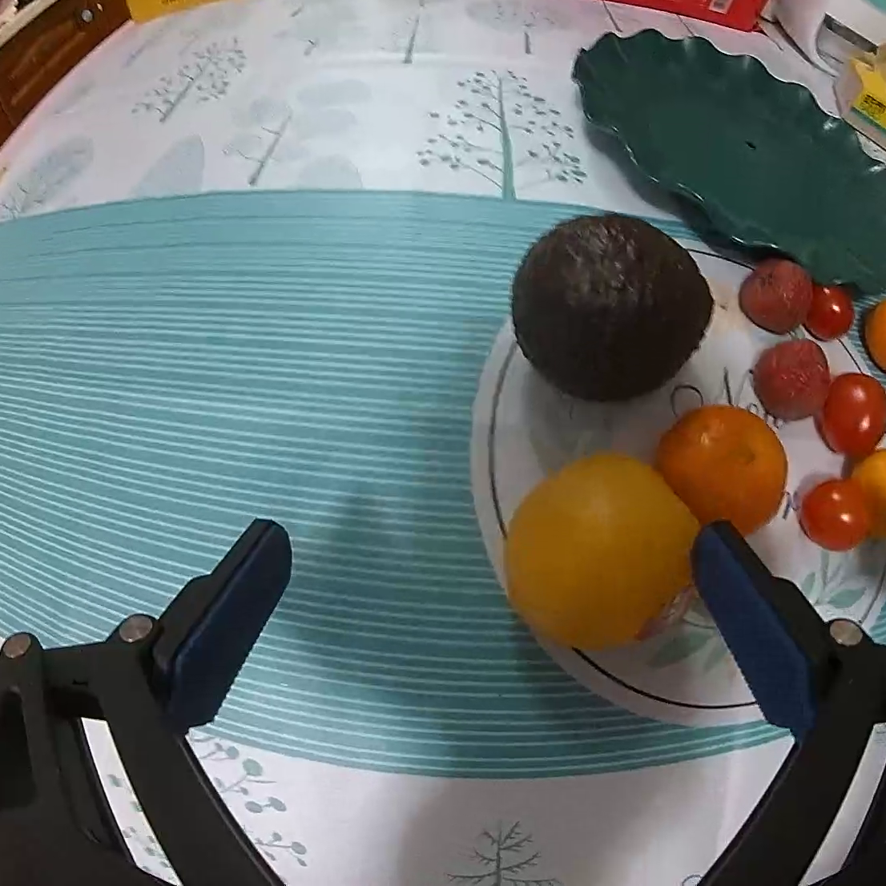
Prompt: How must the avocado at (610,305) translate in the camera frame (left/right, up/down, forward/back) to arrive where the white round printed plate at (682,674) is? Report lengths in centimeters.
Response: Right 3.1 cm, down 11.8 cm and forward 0.4 cm

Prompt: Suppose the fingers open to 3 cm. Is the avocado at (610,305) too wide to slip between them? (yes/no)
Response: Yes

